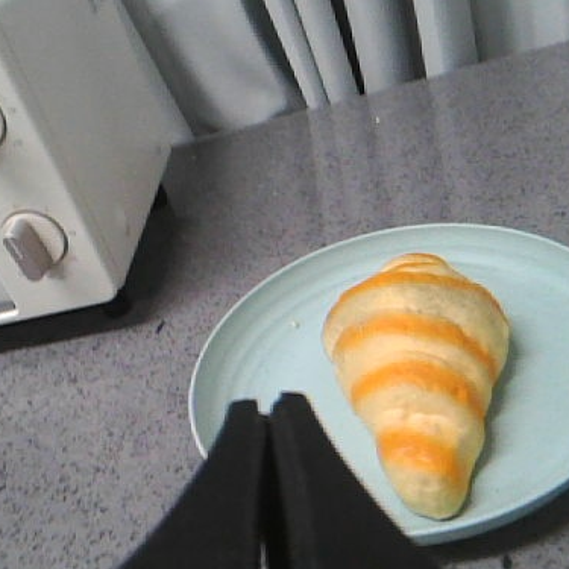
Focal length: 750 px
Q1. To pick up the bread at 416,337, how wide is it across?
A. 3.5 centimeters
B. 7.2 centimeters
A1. B

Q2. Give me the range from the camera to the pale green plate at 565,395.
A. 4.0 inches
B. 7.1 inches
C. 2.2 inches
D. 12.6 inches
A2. D

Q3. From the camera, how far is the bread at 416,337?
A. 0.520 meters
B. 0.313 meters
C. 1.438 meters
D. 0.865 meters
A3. B

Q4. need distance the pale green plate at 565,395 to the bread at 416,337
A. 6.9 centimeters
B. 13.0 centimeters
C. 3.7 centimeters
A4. A

